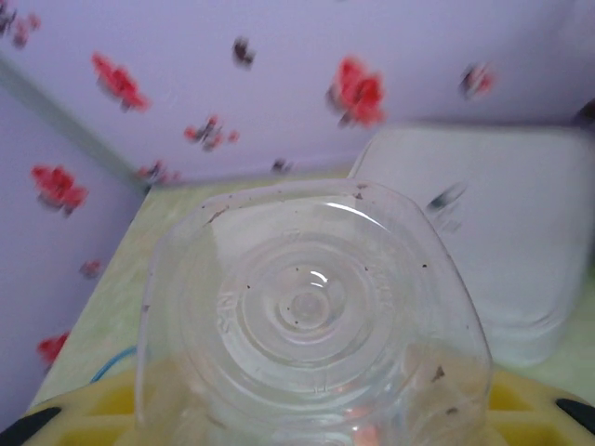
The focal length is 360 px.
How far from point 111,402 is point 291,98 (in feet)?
1.786

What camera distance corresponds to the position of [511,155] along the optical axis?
38.1cm

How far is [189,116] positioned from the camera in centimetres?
65.8

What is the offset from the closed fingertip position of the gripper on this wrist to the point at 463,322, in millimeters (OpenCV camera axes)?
(139, 49, 216)

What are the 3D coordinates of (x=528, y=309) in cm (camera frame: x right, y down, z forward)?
(18.9, 7.1, 29.6)

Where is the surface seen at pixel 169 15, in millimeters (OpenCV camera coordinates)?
(-180, -287, 493)

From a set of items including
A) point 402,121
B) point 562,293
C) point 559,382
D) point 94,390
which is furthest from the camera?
point 402,121

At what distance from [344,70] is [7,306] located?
0.731m

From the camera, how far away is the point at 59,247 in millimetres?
750

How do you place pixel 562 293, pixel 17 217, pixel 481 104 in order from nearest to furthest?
1. pixel 562 293
2. pixel 481 104
3. pixel 17 217

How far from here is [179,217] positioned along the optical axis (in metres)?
0.743

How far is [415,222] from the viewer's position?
1.257 ft

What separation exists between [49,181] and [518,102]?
0.842 m

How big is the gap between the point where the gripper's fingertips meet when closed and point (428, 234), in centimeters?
30.4

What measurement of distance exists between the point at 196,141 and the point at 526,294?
61.3 cm

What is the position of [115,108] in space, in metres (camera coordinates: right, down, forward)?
(-0.356, -0.223, 0.693)

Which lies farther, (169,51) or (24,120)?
(24,120)

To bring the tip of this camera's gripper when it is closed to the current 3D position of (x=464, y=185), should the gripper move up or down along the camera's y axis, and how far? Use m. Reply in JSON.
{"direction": "up", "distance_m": 0.078}

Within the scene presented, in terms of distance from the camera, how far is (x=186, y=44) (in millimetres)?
526

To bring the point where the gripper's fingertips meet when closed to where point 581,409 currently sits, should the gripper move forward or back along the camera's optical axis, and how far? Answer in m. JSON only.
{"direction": "back", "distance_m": 0.034}

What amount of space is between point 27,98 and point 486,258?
0.831 m

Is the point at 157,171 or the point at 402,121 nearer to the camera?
the point at 402,121

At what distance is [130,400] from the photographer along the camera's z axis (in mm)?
70

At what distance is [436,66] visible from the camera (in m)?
0.453

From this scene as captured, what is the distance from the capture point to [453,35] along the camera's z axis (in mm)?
417

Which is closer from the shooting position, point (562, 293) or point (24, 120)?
point (562, 293)

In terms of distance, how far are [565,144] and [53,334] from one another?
91.2 centimetres
